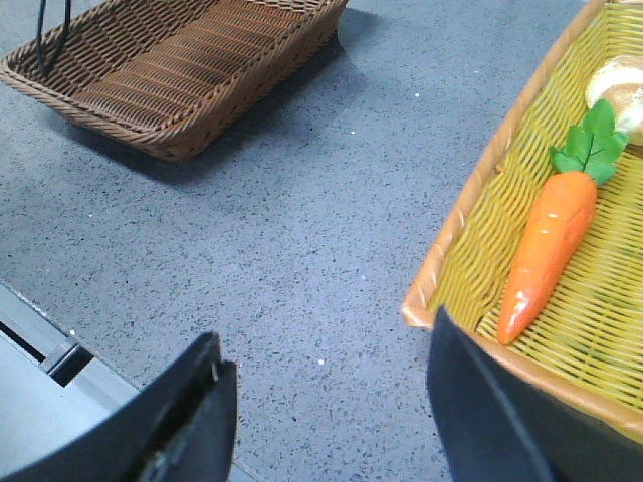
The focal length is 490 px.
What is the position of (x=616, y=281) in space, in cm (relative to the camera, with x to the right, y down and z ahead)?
(19.9, 3.5, 33.4)

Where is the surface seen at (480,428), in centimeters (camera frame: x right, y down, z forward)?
(2.7, 3.3, 8.2)

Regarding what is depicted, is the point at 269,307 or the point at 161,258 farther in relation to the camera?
the point at 161,258

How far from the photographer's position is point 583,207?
33.6 centimetres

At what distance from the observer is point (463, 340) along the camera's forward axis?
101 millimetres

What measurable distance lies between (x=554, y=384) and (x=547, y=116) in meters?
0.240

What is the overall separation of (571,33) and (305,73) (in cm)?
26.1

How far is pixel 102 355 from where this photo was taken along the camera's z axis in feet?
1.119

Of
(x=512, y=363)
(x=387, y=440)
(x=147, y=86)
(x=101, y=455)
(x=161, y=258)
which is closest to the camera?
(x=101, y=455)

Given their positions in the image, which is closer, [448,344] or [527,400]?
[527,400]

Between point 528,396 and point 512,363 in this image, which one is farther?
point 512,363

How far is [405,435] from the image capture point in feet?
0.949

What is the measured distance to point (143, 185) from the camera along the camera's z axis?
0.452 m

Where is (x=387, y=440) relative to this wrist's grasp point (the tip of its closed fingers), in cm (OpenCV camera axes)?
(3.7, 9.0, 17.2)

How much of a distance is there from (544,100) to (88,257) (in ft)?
1.257

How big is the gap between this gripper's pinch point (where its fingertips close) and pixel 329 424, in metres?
0.200

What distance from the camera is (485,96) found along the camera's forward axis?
0.493 meters

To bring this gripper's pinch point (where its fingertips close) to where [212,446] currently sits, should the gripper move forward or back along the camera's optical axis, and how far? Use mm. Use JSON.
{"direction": "back", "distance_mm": 19}

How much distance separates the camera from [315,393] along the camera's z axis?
12.22 inches

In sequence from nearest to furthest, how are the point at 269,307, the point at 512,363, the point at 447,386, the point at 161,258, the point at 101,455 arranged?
the point at 101,455 → the point at 447,386 → the point at 512,363 → the point at 269,307 → the point at 161,258

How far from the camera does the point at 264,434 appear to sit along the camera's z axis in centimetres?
29.7

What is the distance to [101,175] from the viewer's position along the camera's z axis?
46.5 cm

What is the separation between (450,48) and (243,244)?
1.114ft

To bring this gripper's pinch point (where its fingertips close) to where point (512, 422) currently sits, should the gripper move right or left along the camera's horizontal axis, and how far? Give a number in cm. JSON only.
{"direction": "right", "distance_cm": 2.6}

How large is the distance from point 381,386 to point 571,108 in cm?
28.3

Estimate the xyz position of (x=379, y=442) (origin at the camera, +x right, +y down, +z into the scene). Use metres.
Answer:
(0.035, 0.123, 0.288)
